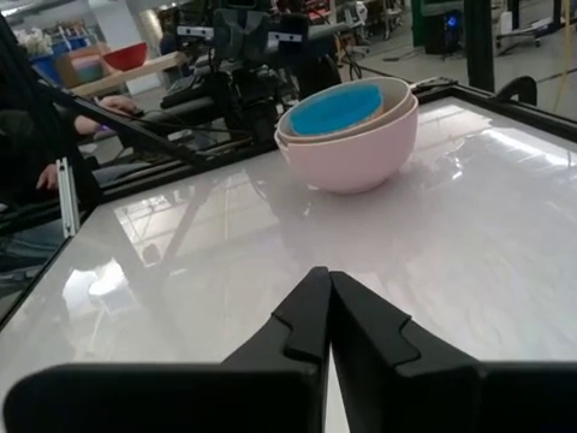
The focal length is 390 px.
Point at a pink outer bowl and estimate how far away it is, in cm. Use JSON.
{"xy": [348, 158], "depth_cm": 42.8}
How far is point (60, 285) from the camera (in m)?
0.49
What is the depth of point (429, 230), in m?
0.38
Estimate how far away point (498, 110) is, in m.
0.59
